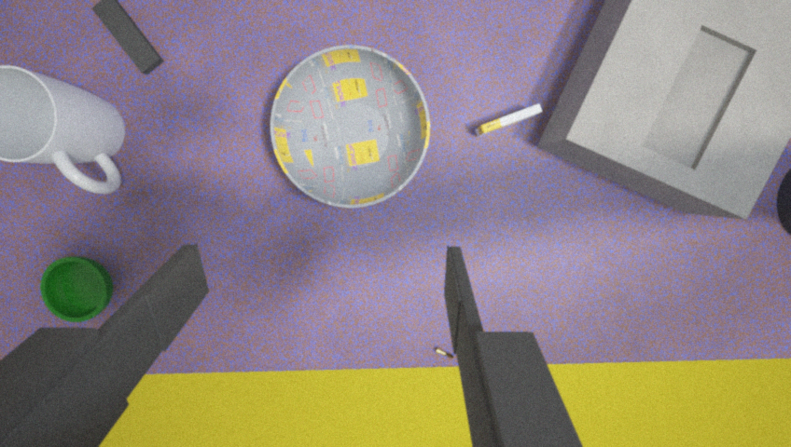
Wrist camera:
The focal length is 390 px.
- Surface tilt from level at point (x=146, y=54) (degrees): 1 degree
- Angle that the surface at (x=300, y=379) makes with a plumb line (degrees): 90 degrees
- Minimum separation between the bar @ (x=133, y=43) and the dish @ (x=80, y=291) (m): 0.182m
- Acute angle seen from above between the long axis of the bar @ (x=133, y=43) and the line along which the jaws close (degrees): 53 degrees
